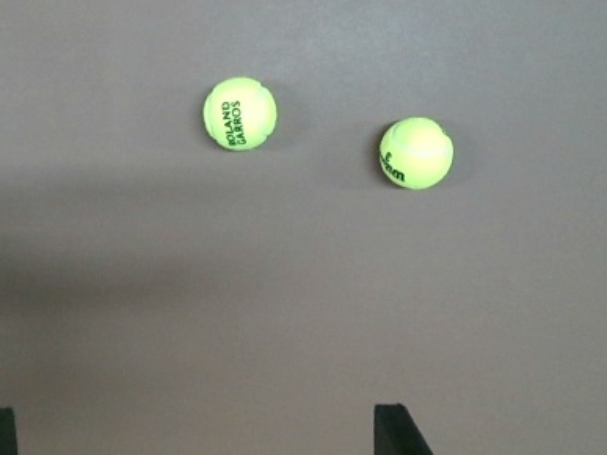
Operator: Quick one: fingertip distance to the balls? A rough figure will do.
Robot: about 16 inches
